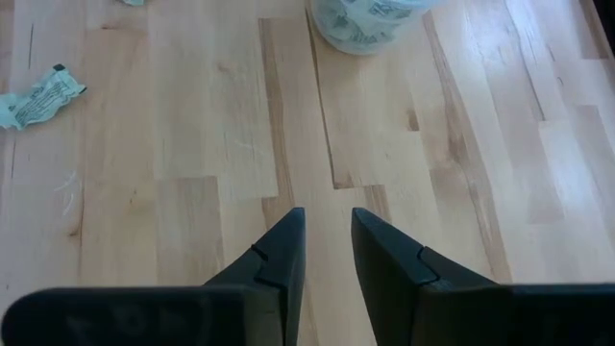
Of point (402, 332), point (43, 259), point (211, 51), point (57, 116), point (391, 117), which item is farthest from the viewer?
point (391, 117)

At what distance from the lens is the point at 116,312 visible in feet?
0.118

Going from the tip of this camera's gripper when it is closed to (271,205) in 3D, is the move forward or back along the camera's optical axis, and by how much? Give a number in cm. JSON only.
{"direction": "forward", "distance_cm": 12.3}

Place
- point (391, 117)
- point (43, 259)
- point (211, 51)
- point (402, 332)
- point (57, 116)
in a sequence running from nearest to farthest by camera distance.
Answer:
point (402, 332), point (43, 259), point (57, 116), point (211, 51), point (391, 117)

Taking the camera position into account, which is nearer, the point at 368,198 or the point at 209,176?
the point at 209,176

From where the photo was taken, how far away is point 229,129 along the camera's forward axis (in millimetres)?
239

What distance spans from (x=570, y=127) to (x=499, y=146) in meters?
0.094

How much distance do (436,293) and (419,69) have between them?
0.277 metres

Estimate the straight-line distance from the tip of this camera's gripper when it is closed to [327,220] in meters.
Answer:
0.131

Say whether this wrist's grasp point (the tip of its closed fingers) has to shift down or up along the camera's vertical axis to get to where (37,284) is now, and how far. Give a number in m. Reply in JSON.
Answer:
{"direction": "down", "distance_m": 0.052}

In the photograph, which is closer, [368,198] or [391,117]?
[368,198]

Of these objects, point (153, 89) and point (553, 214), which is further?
point (553, 214)

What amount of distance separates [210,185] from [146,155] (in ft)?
0.163

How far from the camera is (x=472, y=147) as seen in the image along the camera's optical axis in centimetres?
28.3

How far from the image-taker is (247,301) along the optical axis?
0.120ft

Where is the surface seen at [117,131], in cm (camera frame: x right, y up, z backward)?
(-13.3, 2.8, -22.1)

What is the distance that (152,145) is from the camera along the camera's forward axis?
0.735 feet

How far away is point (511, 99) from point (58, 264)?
1.305 ft

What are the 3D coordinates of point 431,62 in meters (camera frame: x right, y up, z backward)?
(0.120, 0.103, -0.297)

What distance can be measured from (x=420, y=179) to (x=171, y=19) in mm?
242

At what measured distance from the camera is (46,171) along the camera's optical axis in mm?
206

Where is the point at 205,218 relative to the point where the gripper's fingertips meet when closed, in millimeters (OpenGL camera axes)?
(-81, -15, -111)

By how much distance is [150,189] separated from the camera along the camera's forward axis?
217 mm

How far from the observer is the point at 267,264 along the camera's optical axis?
0.067 m

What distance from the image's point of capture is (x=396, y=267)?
0.224 feet

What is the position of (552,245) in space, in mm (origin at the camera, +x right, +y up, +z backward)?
(220, -67, -276)

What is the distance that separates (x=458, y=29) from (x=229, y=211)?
11.24 inches
